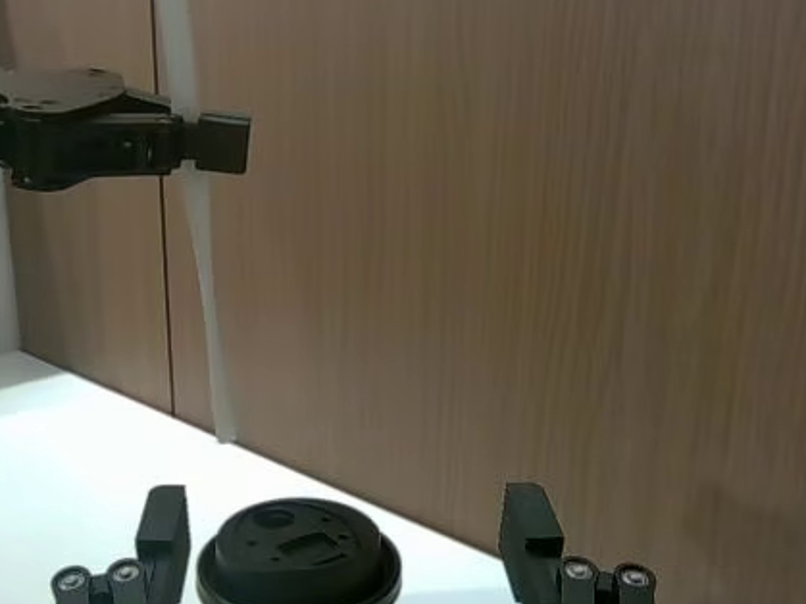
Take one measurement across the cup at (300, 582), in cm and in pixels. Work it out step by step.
Real size ≈ 8.3 cm
Edges: (199, 595), (400, 570)
Apparent size = √((400 − 199)² + (595 − 570)²) = 203 px
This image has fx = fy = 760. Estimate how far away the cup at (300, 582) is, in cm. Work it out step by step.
Depth = focal length × real size ÷ apparent size = 760 × 8.3 ÷ 203 = 31.1 cm
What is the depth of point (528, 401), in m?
0.470
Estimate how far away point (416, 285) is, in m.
0.516
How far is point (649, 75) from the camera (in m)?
0.378
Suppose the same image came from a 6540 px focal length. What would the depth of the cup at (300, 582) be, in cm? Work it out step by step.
Depth = focal length × real size ÷ apparent size = 6540 × 8.3 ÷ 203 = 267.4 cm
